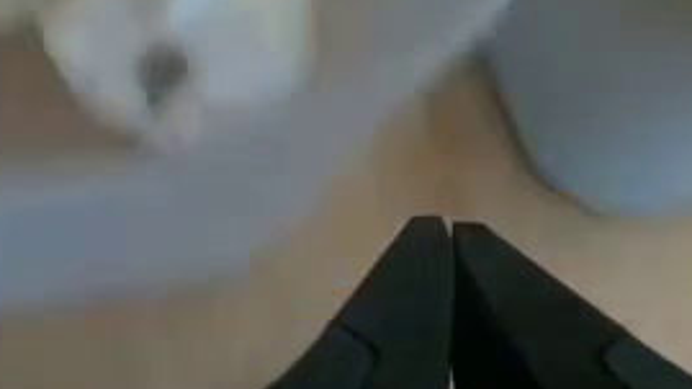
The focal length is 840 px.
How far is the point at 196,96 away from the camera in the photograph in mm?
144

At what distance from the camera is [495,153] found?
0.176m

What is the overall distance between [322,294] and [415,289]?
72mm

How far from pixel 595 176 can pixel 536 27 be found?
0.107 feet

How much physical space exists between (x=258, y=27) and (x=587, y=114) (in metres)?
0.065

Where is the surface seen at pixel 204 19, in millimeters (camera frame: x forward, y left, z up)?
(141, 24, 30)

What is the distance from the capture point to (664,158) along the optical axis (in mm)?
156

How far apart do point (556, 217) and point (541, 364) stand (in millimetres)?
108

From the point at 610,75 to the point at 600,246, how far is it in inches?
1.57

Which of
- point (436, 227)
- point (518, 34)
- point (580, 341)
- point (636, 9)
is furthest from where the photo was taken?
point (518, 34)

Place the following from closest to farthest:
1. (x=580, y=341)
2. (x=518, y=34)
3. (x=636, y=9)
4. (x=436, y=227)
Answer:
(x=580, y=341) → (x=436, y=227) → (x=636, y=9) → (x=518, y=34)

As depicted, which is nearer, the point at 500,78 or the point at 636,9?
the point at 636,9

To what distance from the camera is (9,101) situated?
0.153m

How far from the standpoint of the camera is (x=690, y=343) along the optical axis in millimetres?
170

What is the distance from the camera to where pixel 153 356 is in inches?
5.60

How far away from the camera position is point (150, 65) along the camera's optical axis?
0.141 meters

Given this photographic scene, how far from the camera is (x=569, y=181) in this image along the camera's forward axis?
0.173m

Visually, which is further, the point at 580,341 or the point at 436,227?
the point at 436,227

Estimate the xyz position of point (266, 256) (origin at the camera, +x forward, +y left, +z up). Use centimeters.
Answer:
(15.5, 1.4, -1.1)

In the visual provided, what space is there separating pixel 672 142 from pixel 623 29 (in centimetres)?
2.4

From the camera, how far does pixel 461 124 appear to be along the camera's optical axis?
177 mm

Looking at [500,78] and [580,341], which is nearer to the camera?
[580,341]

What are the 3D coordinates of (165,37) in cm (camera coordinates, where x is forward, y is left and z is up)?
(14.0, 3.0, 2.7)
